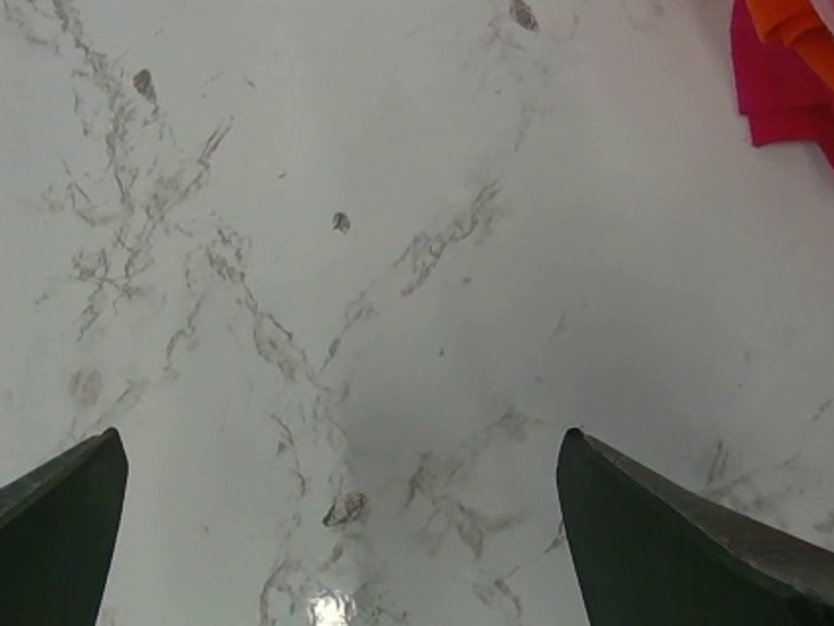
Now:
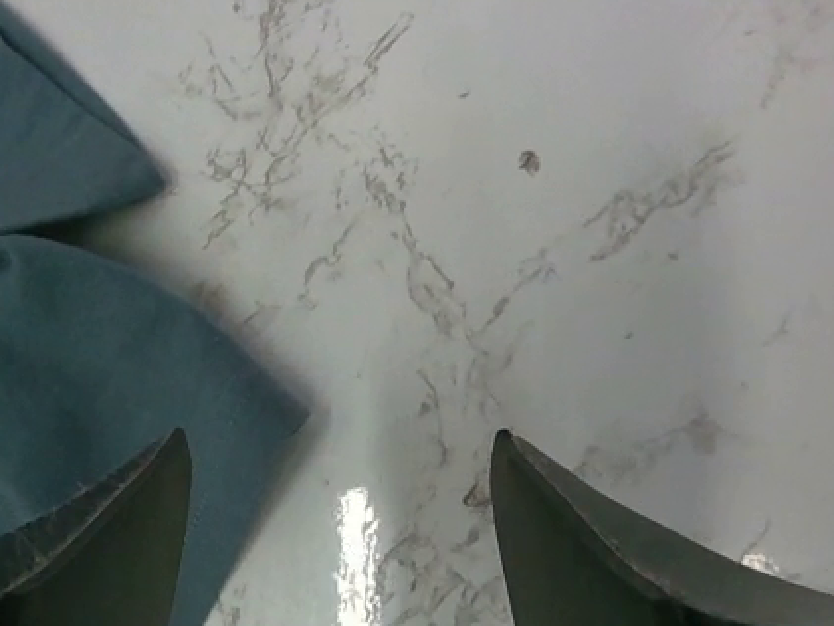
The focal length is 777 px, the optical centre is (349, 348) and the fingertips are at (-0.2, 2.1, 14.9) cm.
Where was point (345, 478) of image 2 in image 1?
[222, 522]
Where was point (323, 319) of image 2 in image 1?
[186, 385]
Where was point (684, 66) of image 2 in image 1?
[452, 126]
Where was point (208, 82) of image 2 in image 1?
[68, 197]
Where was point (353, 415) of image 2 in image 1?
[222, 464]
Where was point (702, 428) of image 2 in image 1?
[512, 421]
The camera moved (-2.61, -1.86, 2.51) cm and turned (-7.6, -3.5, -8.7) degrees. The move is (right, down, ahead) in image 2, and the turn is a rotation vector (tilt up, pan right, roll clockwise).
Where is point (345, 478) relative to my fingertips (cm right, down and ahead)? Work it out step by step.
Same point in image 1: (222, 522)
Lens distortion: small
With the camera's turn undone = (222, 522) rotated by (7.6, 3.5, 8.7) degrees = (256, 399)
Disparity in x = 256 - 345 = -89 px
Pixels from centre = 256 - 349 = -93 px
Depth = (focal length * move right - pixels from centre * move ahead) / disparity = (777 * (-2.61) - (-93) * 2.51) / (-89) = (-2027.97 - (-233.43)) / (-89) = -1794.54 / (-89) = 20.2 cm
Right of the camera = (x - centre x) * depth / focal length = (345 - 349) * 20.2 / 777 = -0.1 cm
Down from the camera = (y - centre y) * depth / focal length = (478 - 348) * 20.2 / 777 = 3.4 cm
From the fingertips = (right, down, depth) - fingertips = (-0.1, 3.4, 20.2) - (-0.2, 2.1, 14.9) = (0.1, 1.3, 5.3) cm
Between the fingers? no
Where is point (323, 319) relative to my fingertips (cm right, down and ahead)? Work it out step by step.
Same point in image 1: (186, 385)
Lens distortion: small
With the camera's turn undone = (186, 385) rotated by (7.6, 3.5, 8.7) degrees = (238, 261)
Disparity in x = 238 - 323 = -85 px
Pixels from centre = 238 - 349 = -111 px
Depth = (focal length * move right - pixels from centre * move ahead) / disparity = (777 * (-2.61) - (-111) * 2.51) / (-85) = (-2027.97 - (-278.61)) / (-85) = -1749.36 / (-85) = 20.6 cm
Right of the camera = (x - centre x) * depth / focal length = (323 - 349) * 20.6 / 777 = -0.7 cm
Down from the camera = (y - centre y) * depth / focal length = (319 - 348) * 20.6 / 777 = -0.8 cm
From the fingertips = (right, down, depth) - fingertips = (-0.7, -0.8, 20.6) - (-0.2, 2.1, 14.9) = (-0.5, -2.9, 5.7) cm
Between the fingers? no
